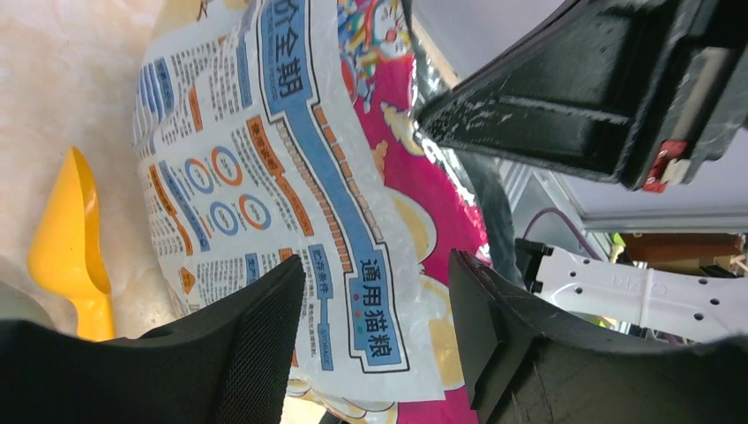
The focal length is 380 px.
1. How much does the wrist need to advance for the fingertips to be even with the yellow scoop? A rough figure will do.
7 cm
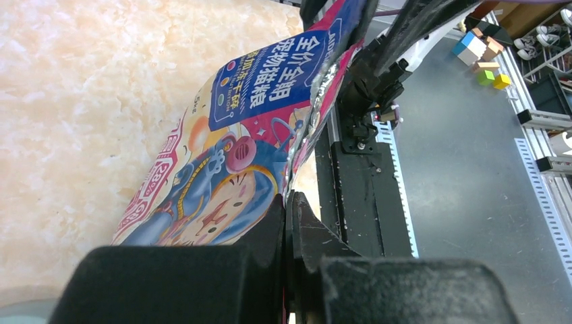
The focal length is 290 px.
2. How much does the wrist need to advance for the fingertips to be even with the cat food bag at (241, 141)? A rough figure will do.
8 cm
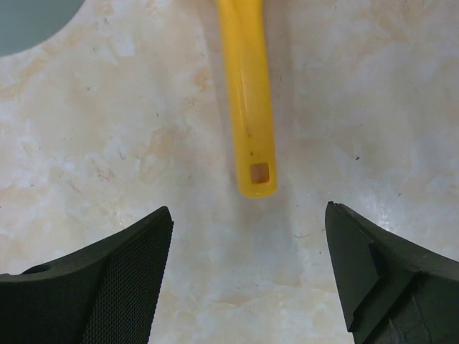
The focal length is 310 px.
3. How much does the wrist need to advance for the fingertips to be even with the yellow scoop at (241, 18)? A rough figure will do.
9 cm
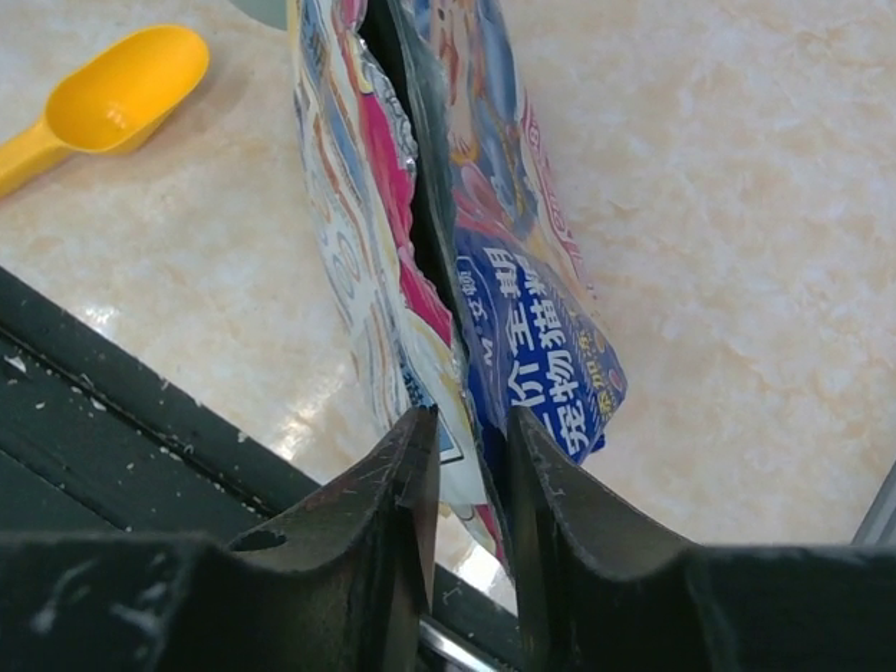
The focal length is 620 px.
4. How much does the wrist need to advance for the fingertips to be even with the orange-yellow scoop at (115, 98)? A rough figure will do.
34 cm
